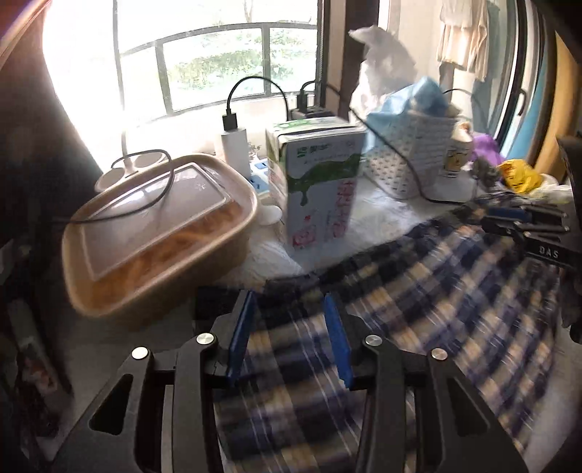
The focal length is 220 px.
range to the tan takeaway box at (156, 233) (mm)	127
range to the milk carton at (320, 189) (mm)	155
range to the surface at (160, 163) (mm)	170
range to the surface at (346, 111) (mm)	265
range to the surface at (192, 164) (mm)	172
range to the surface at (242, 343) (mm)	85
